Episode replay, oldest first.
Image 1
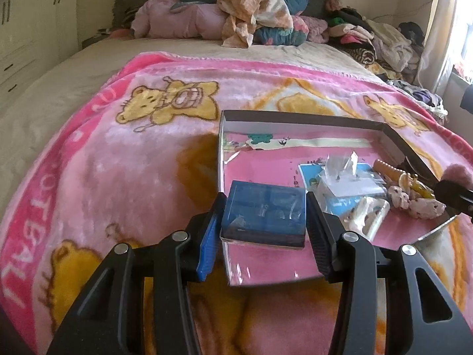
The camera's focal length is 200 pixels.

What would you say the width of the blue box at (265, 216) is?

0.041 metres

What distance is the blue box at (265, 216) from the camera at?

0.096 metres

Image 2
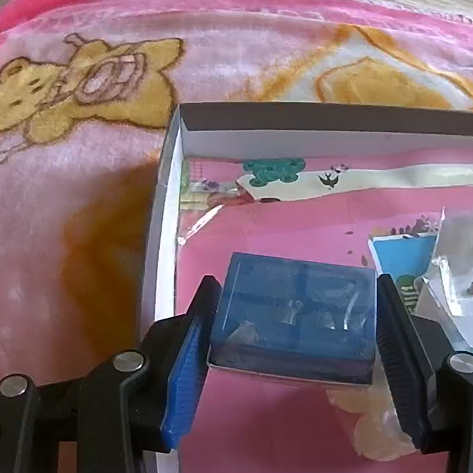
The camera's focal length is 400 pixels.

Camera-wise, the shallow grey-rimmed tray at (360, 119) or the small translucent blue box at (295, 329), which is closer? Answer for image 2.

the small translucent blue box

